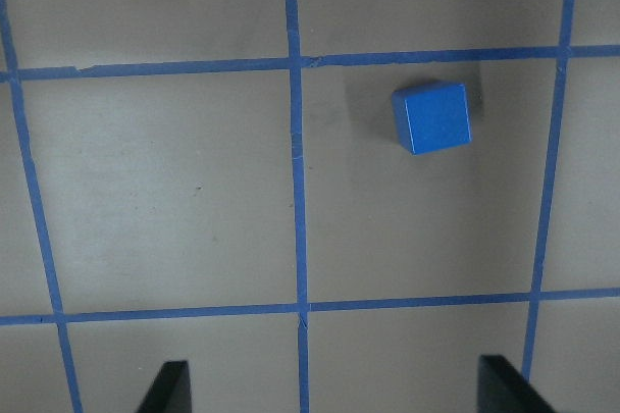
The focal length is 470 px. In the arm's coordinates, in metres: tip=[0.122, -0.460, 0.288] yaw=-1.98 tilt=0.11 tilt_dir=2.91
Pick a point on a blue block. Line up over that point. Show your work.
Blue block: pixel (430, 111)
Going straight down, the gripper lands at: (302, 192)
Offset right in the image ≈ 0.103 m
Offset up in the image ≈ 0.075 m
Image right, in the arm's axes = (cos(yaw), sin(yaw)) = (cos(-1.98), sin(-1.98)) = (-0.398, -0.917)
Image up, in the arm's axes = (-sin(yaw), cos(yaw)) = (0.917, -0.398)
Move = offset right × image right + offset up × image up = 0.103 × (-0.398, -0.917) + 0.075 × (0.917, -0.398) = (0.028, -0.124) m
New position = tip + move = (0.122, -0.460) + (0.028, -0.124) = (0.150, -0.584) m
Distance to move = √(0.028² + (-0.124)²) = 0.127 m
Already lined up (within 0.02 m)? 0.127 ≥ 0.02, so no
